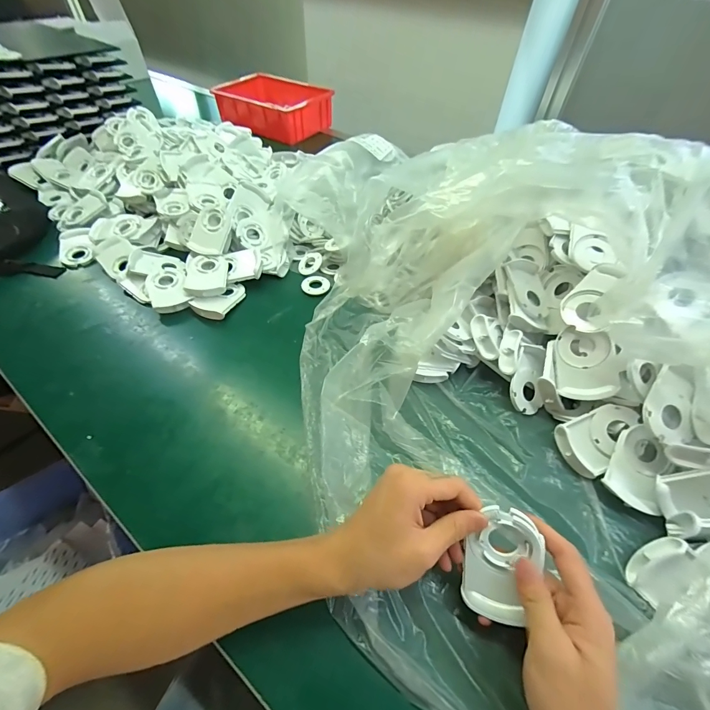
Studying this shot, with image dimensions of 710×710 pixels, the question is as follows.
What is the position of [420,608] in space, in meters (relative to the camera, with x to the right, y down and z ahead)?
(0.054, 0.211, 0.289)

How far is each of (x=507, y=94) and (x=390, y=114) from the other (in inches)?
27.74

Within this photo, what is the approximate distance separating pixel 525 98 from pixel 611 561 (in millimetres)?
1231

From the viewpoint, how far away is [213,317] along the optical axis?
0.497m

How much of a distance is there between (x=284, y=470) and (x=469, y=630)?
0.701ft

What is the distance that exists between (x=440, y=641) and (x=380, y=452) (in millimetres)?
164

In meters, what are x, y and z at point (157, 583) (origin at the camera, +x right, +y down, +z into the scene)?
(-0.142, 0.165, 0.249)

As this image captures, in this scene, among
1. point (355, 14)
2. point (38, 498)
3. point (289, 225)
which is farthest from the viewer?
point (355, 14)

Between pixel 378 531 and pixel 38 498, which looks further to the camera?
pixel 38 498

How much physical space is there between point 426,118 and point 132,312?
1.622 metres

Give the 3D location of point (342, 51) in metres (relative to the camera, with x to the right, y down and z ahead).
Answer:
(-0.052, -1.226, 1.398)

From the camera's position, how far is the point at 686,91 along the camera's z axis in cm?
157.1

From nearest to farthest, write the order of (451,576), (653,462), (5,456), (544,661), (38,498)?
(544,661), (451,576), (653,462), (38,498), (5,456)

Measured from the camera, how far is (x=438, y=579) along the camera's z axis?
305mm

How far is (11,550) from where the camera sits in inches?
37.03

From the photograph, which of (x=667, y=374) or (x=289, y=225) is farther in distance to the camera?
(x=289, y=225)

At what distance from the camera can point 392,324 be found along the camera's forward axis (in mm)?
399

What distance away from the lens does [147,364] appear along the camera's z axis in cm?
44.9

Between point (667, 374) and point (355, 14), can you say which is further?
point (355, 14)

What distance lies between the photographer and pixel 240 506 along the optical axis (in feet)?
1.122

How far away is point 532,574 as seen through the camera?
0.250 meters

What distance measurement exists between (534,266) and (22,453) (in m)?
1.616

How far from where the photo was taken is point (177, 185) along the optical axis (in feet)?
2.152
